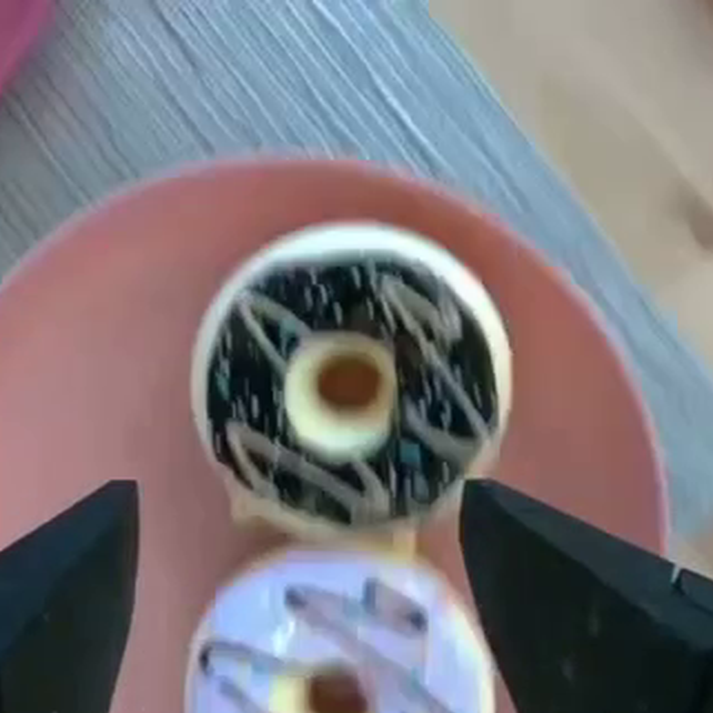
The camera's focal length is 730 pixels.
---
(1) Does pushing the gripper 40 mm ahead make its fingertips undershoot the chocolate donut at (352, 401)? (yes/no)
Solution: yes
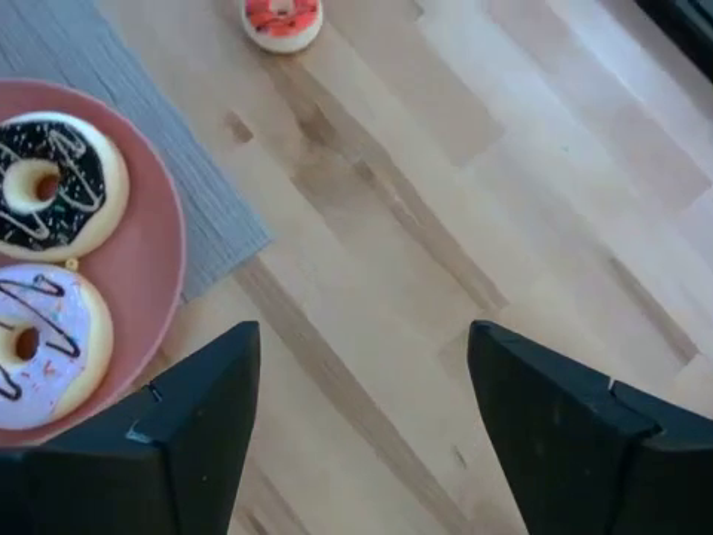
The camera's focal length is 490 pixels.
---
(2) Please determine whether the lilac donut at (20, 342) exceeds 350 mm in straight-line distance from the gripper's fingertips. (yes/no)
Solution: no
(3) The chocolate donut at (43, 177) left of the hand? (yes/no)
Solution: yes
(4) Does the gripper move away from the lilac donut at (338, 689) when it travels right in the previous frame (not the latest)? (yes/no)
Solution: no
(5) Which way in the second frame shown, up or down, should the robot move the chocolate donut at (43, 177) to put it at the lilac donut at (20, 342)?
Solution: down
